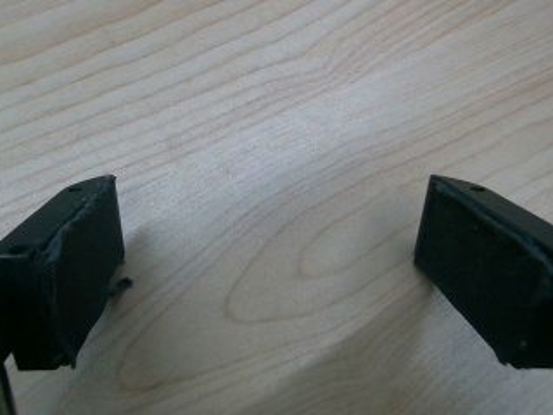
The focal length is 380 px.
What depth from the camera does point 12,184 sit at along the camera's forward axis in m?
0.10

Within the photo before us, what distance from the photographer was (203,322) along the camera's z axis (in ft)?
0.30

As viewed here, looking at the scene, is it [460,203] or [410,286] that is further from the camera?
[410,286]

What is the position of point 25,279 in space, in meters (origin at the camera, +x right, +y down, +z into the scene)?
(-0.040, 0.012, 0.057)

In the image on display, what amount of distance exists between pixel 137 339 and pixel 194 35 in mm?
104

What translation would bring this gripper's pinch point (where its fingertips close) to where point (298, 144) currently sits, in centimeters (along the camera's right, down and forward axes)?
(0.6, -2.1, 0.4)

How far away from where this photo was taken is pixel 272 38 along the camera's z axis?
0.13m

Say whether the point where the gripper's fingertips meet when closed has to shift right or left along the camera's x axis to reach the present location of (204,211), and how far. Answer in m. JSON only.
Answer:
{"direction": "left", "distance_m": 0.020}

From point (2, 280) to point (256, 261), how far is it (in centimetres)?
5.8

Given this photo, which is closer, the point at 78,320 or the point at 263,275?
the point at 78,320

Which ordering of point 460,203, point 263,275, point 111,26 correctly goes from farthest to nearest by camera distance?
point 111,26
point 263,275
point 460,203

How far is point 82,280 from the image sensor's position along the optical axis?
6.9 centimetres

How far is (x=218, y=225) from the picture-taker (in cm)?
10.3

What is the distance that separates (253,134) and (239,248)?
3.7 centimetres

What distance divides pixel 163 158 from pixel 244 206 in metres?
0.03

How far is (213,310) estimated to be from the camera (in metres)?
0.09

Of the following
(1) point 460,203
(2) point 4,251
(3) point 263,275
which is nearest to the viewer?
(2) point 4,251

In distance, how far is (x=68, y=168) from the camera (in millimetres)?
106

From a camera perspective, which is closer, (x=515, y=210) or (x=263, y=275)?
(x=515, y=210)

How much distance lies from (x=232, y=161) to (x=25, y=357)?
0.234 feet

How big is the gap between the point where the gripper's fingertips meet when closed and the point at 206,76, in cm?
5.3

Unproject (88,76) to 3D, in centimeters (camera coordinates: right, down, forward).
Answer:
(-6.3, -4.4, 12.1)

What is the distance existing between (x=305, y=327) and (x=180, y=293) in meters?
0.03

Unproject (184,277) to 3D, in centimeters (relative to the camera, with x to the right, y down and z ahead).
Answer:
(-2.4, 1.8, 9.6)

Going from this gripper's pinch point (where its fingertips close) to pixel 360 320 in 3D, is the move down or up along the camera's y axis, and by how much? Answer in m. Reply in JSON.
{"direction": "down", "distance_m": 0.026}

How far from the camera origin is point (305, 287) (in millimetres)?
98

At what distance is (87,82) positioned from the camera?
120mm
